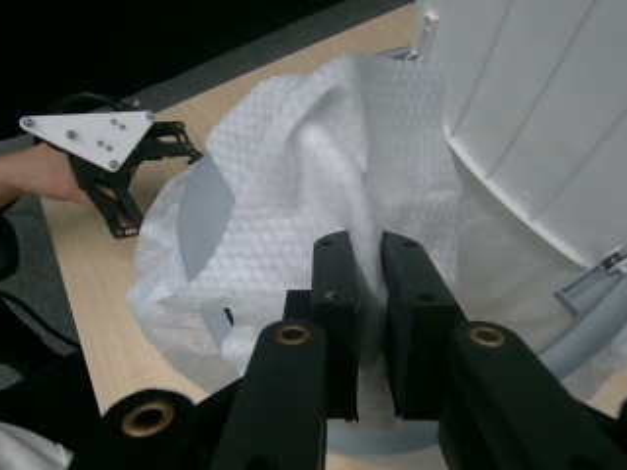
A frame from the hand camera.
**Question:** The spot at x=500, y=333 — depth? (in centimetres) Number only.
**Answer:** 6.9

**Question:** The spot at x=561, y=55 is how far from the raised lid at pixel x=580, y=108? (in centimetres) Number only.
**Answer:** 2.2

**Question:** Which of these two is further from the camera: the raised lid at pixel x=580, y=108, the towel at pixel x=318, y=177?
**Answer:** raised lid

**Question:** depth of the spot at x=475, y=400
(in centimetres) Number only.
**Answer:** 6.0

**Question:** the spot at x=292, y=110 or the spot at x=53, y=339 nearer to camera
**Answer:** spot at x=292, y=110

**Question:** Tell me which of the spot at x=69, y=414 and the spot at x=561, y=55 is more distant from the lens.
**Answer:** spot at x=69, y=414

